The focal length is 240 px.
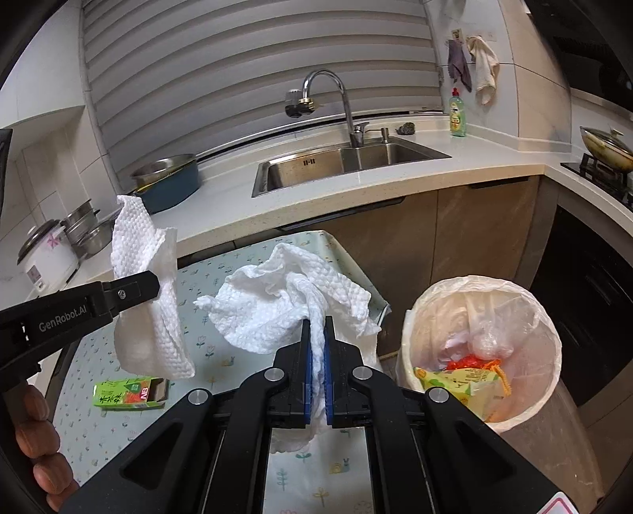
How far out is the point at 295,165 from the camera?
0.906 m

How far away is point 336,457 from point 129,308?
214 mm

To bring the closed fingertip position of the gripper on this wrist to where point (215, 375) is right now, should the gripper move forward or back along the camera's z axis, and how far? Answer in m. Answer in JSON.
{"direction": "forward", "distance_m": 0.148}

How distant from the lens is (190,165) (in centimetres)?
74.3

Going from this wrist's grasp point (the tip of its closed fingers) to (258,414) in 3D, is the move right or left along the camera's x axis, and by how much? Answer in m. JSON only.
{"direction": "left", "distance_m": 0.018}

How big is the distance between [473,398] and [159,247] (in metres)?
0.375

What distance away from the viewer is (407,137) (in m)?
0.865

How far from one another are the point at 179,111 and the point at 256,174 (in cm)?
52.8

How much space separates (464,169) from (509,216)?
313 millimetres

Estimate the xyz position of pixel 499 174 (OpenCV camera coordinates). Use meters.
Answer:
(0.512, -0.258, 0.516)

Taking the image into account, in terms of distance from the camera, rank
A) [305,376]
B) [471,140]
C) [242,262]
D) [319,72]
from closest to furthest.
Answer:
[305,376] < [242,262] < [319,72] < [471,140]

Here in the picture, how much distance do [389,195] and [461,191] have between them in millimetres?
225

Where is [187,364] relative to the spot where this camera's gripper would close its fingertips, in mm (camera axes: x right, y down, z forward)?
(-92, 32, 13)

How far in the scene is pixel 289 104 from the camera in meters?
0.650

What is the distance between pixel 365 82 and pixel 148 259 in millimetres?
1115

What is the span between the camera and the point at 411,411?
66 mm

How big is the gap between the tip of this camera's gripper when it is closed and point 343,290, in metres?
0.027

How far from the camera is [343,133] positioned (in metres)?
0.931

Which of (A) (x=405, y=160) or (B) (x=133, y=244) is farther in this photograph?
(A) (x=405, y=160)

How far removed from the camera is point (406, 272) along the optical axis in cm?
67.8

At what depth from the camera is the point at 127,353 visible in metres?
0.119

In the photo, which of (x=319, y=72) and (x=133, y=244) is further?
(x=319, y=72)

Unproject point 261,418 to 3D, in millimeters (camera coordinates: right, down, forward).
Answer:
(-16, 43, 58)

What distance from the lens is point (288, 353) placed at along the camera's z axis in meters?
0.092

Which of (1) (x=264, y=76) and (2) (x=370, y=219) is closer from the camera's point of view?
(2) (x=370, y=219)

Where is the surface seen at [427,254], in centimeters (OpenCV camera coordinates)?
(31.4, -3.2, 65.4)

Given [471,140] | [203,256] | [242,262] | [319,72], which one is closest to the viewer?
[242,262]
